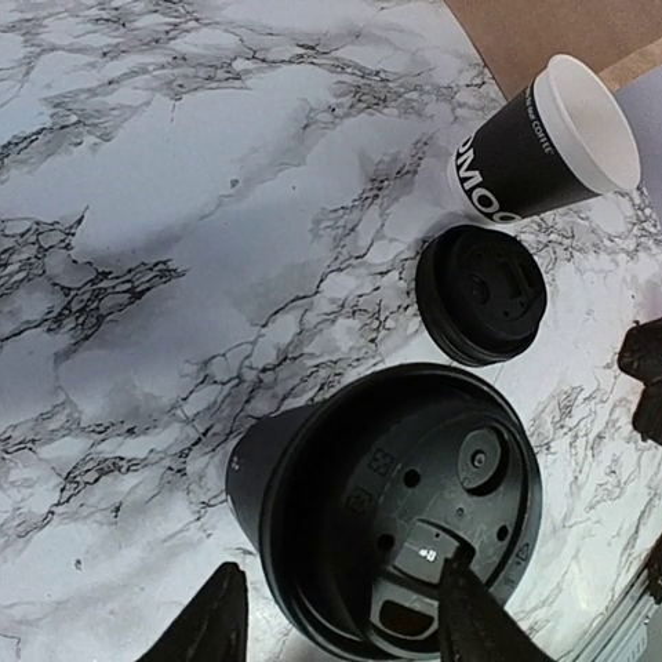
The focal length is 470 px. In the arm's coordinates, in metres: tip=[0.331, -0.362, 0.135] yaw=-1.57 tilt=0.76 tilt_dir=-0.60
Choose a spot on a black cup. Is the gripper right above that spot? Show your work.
Black cup: pixel (402, 475)
Where the gripper would land: (334, 577)
Error right in the image ~ 0.017 m
Error up in the image ~ 0.023 m
Image right, in the arm's axes = (cos(yaw), sin(yaw)) = (cos(-1.57), sin(-1.57)) = (0.001, -1.000)
Image up, in the arm's axes = (-sin(yaw), cos(yaw)) = (1.000, 0.001)
Move = error right * image right + error up * image up = 0.017 * (0.001, -1.000) + 0.023 * (1.000, 0.001) = (0.023, -0.017) m
New position = tip + move = (0.331, -0.362) + (0.023, -0.017) = (0.354, -0.379) m
Length of the move = sqrt(0.023**2 + (-0.017)**2) = 0.029 m
Lined up (within 0.02 m)? 0.029 >= 0.02, so no
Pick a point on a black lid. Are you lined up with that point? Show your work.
Black lid: pixel (482, 293)
Where the gripper would land: (334, 577)
Error right in the image ~ 0.145 m
Error up in the image ~ 0.108 m
Image right, in the arm's axes = (cos(yaw), sin(yaw)) = (cos(-1.57), sin(-1.57)) = (0.001, -1.000)
Image up, in the arm's axes = (-sin(yaw), cos(yaw)) = (1.000, 0.001)
Move = error right * image right + error up * image up = 0.145 * (0.001, -1.000) + 0.108 * (1.000, 0.001) = (0.108, -0.145) m
New position = tip + move = (0.331, -0.362) + (0.108, -0.145) = (0.439, -0.507) m
Length of the move = sqrt(0.108**2 + (-0.145)**2) = 0.181 m
Lined up (within 0.02 m)? 0.181 >= 0.02, so no
